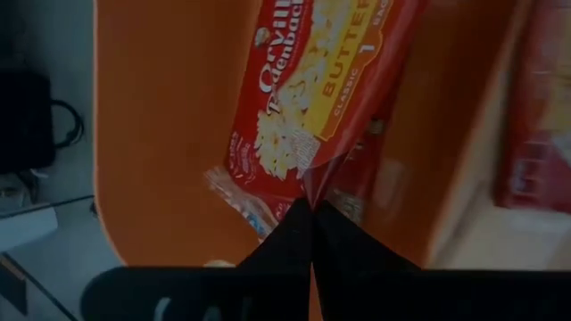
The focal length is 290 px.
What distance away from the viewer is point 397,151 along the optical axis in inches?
7.93

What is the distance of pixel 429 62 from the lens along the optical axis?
184mm

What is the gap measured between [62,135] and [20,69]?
1.701 feet

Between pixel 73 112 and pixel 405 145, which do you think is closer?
pixel 405 145

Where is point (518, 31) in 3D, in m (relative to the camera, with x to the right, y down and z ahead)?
(0.132, -0.075, 0.163)

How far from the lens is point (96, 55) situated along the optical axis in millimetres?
142

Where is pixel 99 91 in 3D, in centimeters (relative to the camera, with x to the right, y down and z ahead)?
(-9.7, -3.7, 14.8)

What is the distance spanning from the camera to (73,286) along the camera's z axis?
214.0 centimetres

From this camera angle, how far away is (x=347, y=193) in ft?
0.654

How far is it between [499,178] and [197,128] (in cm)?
20.2

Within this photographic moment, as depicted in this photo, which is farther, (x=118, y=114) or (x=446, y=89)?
(x=446, y=89)

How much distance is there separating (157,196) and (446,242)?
19.9 centimetres

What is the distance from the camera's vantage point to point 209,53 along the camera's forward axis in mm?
199

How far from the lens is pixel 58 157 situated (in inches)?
76.58

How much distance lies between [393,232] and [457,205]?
0.154 feet

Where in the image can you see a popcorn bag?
[311, 98]

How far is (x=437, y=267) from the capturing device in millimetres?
208
